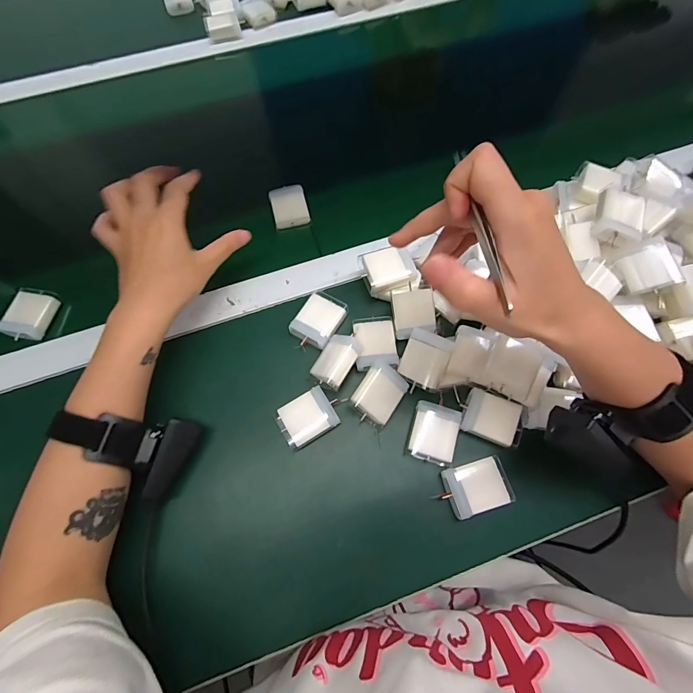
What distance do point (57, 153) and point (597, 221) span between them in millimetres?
1559

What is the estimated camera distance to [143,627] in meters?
0.285

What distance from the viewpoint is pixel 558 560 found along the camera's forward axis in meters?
0.580

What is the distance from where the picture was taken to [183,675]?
11.24 inches

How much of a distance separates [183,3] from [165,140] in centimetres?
70.2

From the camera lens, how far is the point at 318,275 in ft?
1.367

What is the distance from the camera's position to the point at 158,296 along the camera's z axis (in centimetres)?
31.9

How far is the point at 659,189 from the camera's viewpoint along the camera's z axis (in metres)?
0.390

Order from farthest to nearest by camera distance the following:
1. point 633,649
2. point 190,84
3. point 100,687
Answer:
point 190,84
point 633,649
point 100,687

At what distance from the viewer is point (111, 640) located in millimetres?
222

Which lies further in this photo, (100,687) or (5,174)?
(5,174)

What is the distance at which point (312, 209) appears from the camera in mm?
1481

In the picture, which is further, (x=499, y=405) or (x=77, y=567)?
(x=499, y=405)

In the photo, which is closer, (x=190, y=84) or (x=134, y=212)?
(x=134, y=212)

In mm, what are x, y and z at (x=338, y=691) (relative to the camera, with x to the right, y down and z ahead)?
(-5, 200, 216)

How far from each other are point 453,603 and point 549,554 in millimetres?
351

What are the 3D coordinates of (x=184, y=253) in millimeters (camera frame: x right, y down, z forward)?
(-145, -84, 334)

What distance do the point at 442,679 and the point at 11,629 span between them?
0.245 meters

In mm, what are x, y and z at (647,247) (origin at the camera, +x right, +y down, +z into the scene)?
(280, -92, 346)

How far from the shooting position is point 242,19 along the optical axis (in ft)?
1.877

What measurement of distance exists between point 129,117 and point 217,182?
29.8 cm

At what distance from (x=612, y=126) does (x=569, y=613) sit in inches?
61.50

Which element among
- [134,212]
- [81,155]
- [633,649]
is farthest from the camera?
[81,155]
